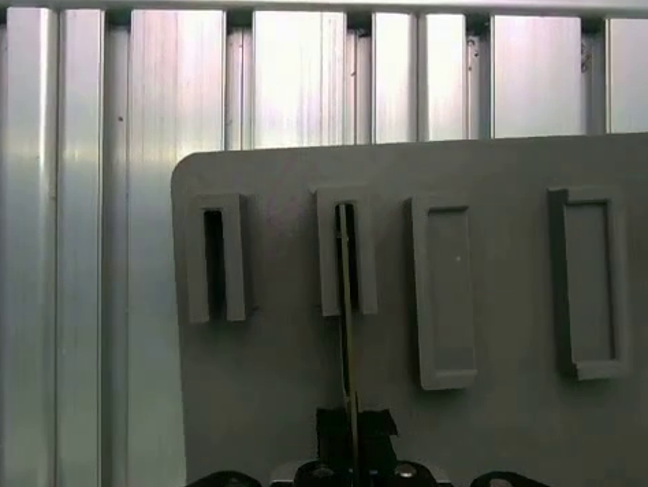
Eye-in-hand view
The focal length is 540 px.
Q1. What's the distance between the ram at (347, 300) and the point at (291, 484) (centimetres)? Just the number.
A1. 5.3

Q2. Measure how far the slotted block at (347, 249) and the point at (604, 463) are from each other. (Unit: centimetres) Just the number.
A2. 11.0

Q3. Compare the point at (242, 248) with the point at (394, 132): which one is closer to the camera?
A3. point at (242, 248)

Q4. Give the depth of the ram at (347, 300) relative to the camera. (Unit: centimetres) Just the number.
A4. 15.2

